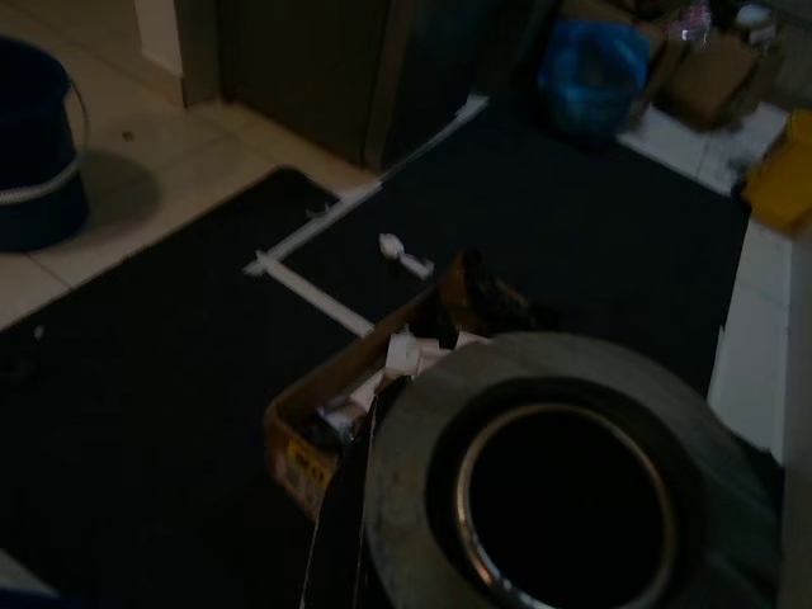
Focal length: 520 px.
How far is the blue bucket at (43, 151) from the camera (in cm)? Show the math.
Physical size ≈ 30.3 cm
Opposite edges: (43, 52), (43, 246)
Size in pixels = 246 − 52 = 194 px
Distance from the camera = focal length × physical size ÷ size in pixels = 520 × 30.3 ÷ 194 = 81.2 cm
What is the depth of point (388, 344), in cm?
72.0
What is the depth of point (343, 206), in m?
1.062
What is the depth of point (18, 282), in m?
0.795
